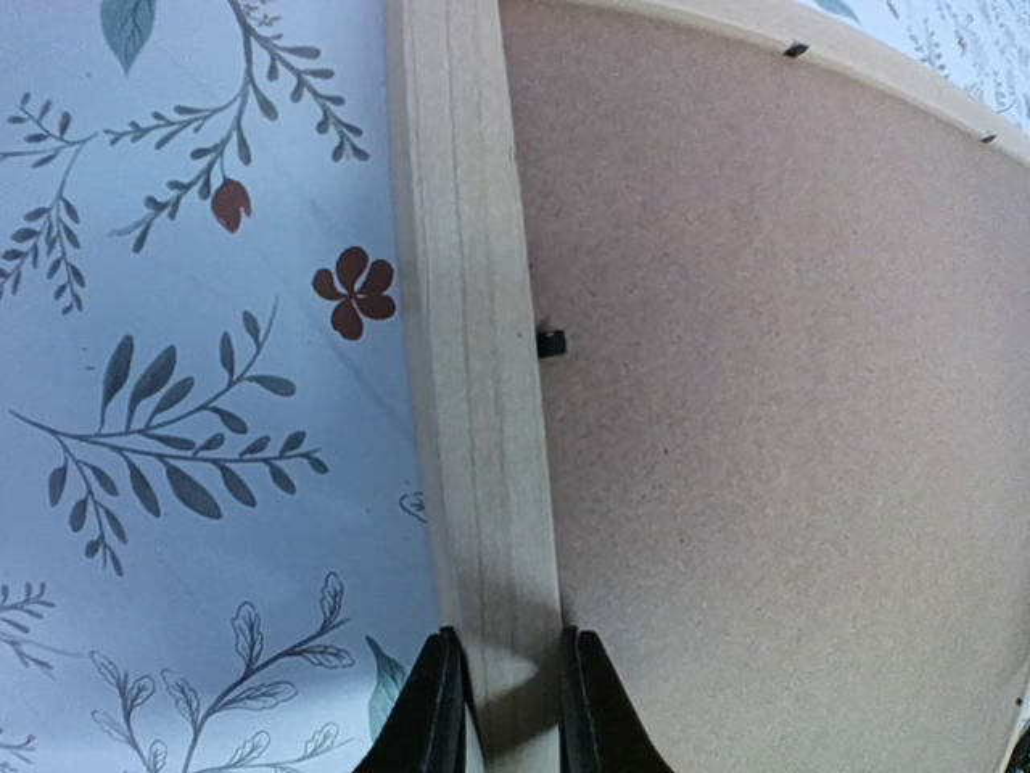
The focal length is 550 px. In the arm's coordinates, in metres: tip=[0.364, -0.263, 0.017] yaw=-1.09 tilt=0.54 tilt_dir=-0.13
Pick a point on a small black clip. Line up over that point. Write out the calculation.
Small black clip: at (552, 345)
Spot straight below the gripper: (491, 628)
Gap right in the picture: about 0.012 m
Gap up in the picture: about 0.058 m
Picture right, in the arm's axes = (cos(yaw), sin(yaw)) = (cos(-1.09), sin(-1.09)) = (0.462, -0.887)
Picture up, in the arm's axes = (-sin(yaw), cos(yaw)) = (0.887, 0.462)
Move = gap right * picture right + gap up * picture up = 0.012 * (0.462, -0.887) + 0.058 * (0.887, 0.462) = (0.057, 0.016) m
New position = tip + move = (0.364, -0.263) + (0.057, 0.016) = (0.421, -0.247) m
Distance to move = sqrt(0.057^2 + 0.016^2) = 0.059 m
Lined up before the move (within 0.02 m)? 0.059 >= 0.02, so no
